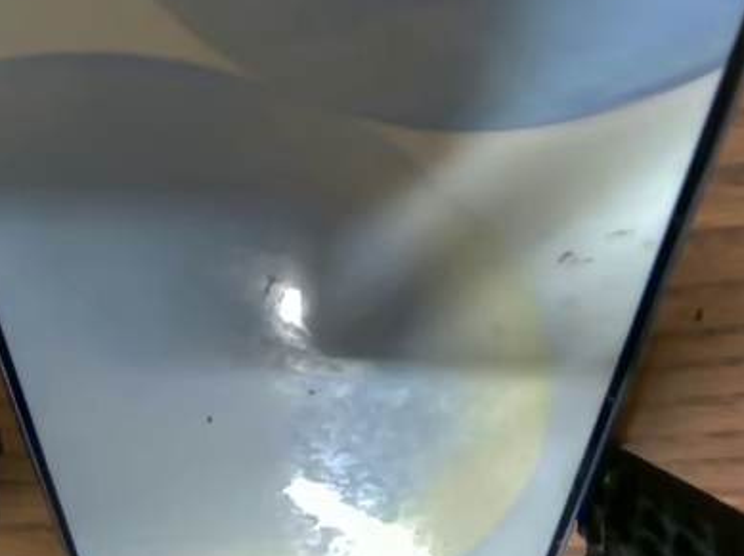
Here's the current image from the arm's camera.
How far left or right should I steer the arm to line up with the phone located at (310, 253) (millimeters)?
Right 3 mm

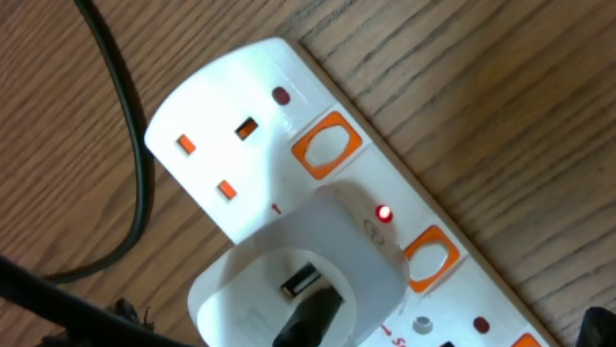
How far left or right should I steer the arm to line up with the red lamp located at (384, 212) (millimeters)?
Right 6 mm

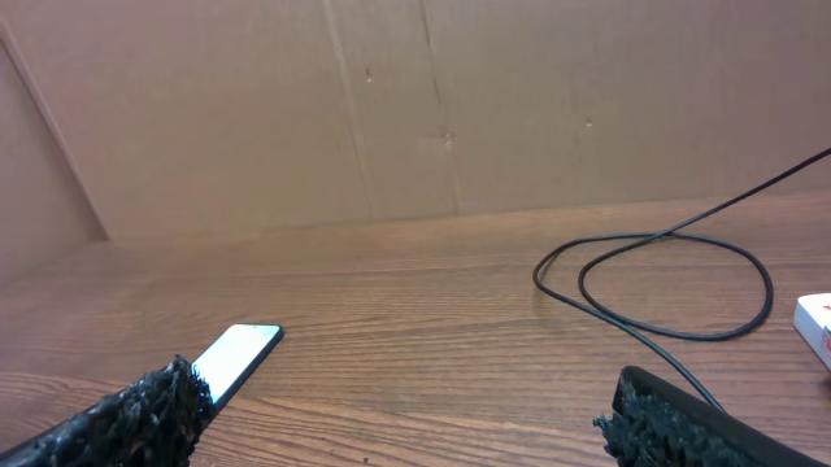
How far left or right should I steer the arm to line up with the socket located at (817, 326) (millimeters)?
Right 282 mm

